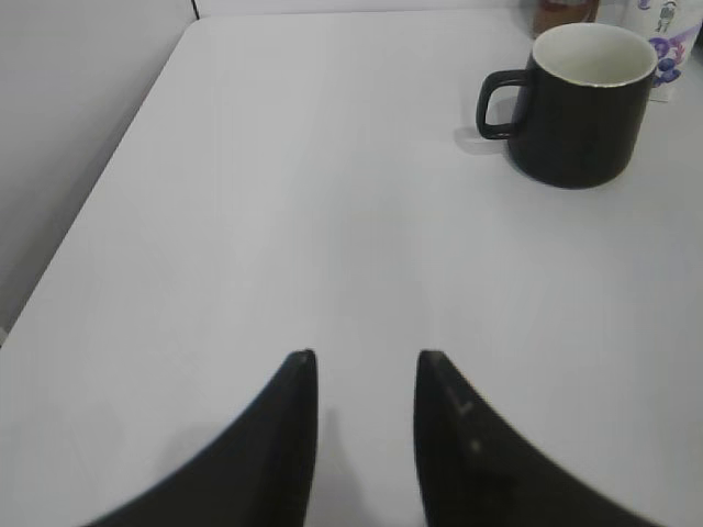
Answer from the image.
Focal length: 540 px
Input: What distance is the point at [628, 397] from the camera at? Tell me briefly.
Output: Somewhere near 11.4 inches.
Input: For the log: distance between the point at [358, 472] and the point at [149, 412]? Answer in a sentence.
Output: That's roughly 4.8 inches.
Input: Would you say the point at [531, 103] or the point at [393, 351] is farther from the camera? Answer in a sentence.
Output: The farther one is the point at [531, 103].
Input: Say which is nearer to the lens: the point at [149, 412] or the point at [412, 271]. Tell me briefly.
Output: The point at [149, 412], by the look of it.
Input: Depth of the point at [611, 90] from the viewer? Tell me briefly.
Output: Estimated at 13.4 inches.
